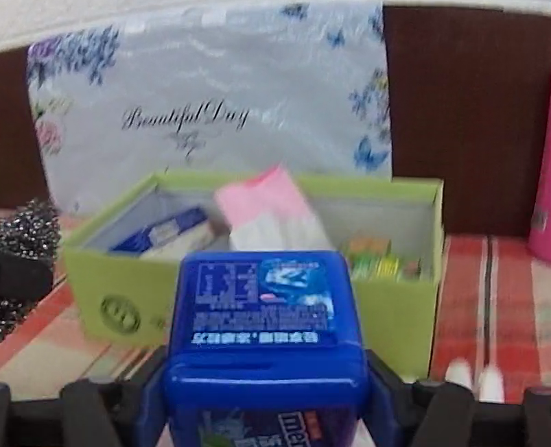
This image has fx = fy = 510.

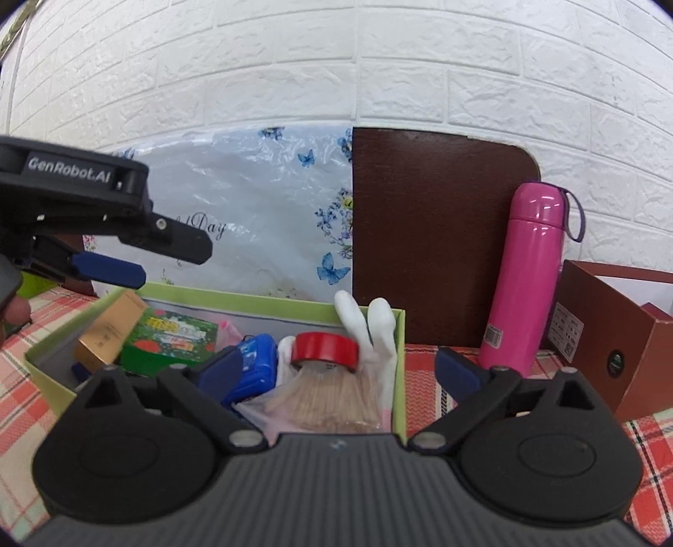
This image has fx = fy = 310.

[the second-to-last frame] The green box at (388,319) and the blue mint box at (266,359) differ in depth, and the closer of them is the blue mint box.
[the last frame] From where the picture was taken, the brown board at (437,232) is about 32 cm away.
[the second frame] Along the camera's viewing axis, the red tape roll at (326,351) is 18 cm out.
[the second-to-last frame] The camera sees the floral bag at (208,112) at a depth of 58 cm.
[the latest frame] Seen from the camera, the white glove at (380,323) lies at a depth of 21 cm.
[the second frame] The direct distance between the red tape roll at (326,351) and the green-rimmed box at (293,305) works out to 8 cm.
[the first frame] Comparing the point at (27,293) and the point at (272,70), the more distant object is the point at (272,70).
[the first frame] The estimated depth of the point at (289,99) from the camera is 54 cm.
